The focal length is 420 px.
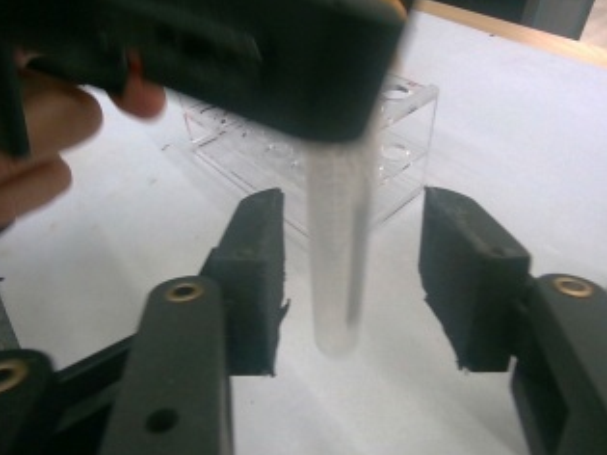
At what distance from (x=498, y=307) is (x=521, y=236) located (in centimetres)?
18.2

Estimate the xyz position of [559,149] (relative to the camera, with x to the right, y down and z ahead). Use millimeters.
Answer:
(186, -57, 293)

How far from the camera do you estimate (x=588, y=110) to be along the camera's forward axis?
326mm

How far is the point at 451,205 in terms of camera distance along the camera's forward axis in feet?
0.312

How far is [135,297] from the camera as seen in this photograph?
225mm

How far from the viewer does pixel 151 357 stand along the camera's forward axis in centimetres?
6.1

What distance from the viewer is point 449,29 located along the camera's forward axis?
0.456 m

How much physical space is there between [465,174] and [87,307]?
0.797 feet

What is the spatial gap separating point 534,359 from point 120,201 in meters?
0.268

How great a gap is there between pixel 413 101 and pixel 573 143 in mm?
164

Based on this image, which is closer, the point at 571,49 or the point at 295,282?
the point at 295,282

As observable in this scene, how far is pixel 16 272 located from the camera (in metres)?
0.244

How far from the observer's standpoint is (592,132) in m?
0.306

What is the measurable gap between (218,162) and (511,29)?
16.50 inches

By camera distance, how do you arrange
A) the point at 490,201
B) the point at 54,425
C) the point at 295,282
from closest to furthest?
the point at 54,425 < the point at 295,282 < the point at 490,201

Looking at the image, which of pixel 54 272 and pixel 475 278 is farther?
pixel 54 272

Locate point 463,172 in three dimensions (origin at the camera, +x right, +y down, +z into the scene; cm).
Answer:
(11.0, -3.8, 28.1)

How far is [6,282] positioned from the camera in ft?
0.787

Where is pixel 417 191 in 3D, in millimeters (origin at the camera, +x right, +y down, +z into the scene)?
(74, -23, 267)

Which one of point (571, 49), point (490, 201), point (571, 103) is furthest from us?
point (571, 49)

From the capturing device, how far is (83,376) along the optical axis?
0.225 ft

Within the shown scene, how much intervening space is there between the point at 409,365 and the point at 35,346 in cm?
18.1

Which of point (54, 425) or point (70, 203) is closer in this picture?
point (54, 425)
